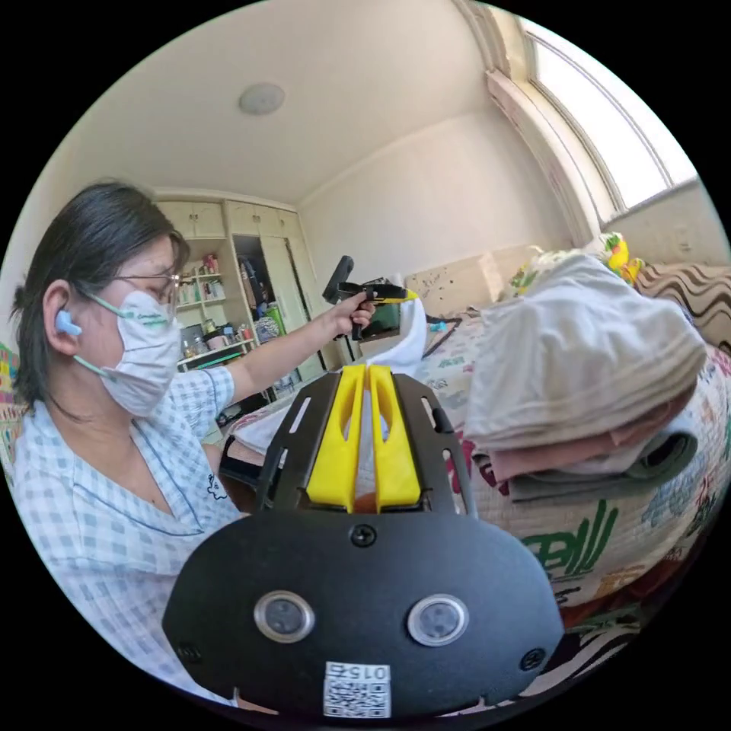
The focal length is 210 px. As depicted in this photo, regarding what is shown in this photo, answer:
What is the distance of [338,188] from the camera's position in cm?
287.6

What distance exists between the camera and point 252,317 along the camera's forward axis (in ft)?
9.424

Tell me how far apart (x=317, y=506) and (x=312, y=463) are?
0.015 m

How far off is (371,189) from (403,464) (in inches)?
151.94

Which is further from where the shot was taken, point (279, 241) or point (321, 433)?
point (279, 241)

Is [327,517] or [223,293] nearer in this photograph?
[327,517]

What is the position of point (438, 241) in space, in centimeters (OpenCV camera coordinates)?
(100.5, -175.3, 253.2)

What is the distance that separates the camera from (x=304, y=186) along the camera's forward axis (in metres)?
2.790

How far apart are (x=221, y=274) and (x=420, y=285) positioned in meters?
3.023

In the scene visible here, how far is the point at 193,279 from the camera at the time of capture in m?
2.378

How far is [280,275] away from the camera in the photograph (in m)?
3.121

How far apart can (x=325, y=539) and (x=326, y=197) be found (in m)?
4.332

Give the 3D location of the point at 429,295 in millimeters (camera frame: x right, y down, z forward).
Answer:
(866, -999, 2715)

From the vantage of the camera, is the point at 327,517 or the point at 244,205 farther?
the point at 244,205

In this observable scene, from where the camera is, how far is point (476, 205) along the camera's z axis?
2109mm

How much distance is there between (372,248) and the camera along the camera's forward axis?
302.7 centimetres

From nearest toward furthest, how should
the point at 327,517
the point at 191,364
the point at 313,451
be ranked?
the point at 327,517
the point at 313,451
the point at 191,364

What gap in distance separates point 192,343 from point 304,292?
2.003 metres

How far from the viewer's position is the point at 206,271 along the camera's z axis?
8.394 ft

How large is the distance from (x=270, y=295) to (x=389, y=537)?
357.5 centimetres

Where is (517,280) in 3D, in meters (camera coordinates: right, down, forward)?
(1.328, -0.774, 1.503)

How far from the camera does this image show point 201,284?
250.5cm

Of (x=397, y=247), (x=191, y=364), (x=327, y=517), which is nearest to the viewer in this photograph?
(x=327, y=517)
